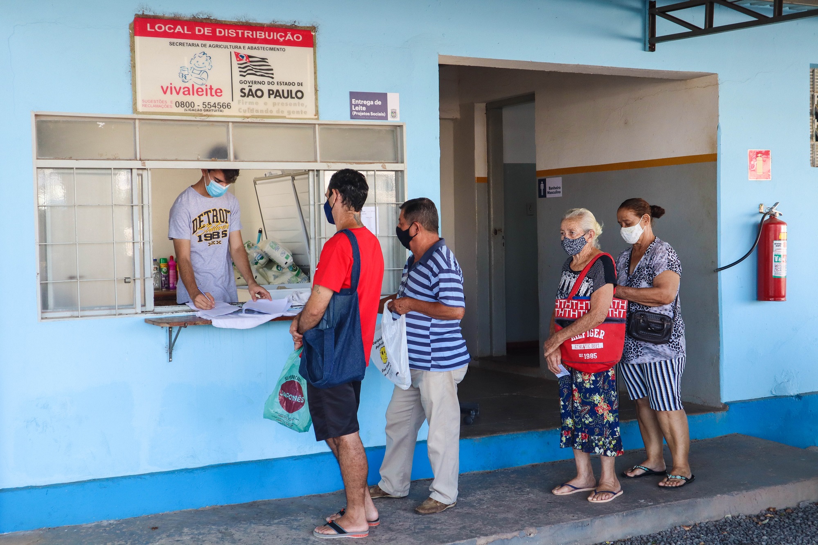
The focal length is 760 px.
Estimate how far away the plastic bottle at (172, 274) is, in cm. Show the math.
Edges: (172, 255), (173, 290)
Actual span ≈ 28.2 cm
Span in pixels = √((173 − 172)² + (290 − 255)²) = 35 px
Distance = focal length × actual span / span in pixels = 760 × 28.2 / 35 = 612.3 cm
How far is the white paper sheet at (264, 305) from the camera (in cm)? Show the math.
Edges: (242, 307), (291, 305)
Actual span ≈ 25.7 cm
Span in pixels = √((291 − 242)² + (307 − 305)²) = 49 px
Distance = focal length × actual span / span in pixels = 760 × 25.7 / 49 = 398.6 cm
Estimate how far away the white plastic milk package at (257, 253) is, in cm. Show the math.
Edges: (244, 243), (265, 265)
Actual span ≈ 22.5 cm
Span in pixels = √((265 − 244)² + (265 − 243)²) = 30 px
Distance = focal length × actual span / span in pixels = 760 × 22.5 / 30 = 570.0 cm
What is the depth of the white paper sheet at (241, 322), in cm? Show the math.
Edges: (211, 318), (274, 318)
Actual span ≈ 31.3 cm
Span in pixels = 274 − 211 = 63 px
Distance = focal length × actual span / span in pixels = 760 × 31.3 / 63 = 377.6 cm
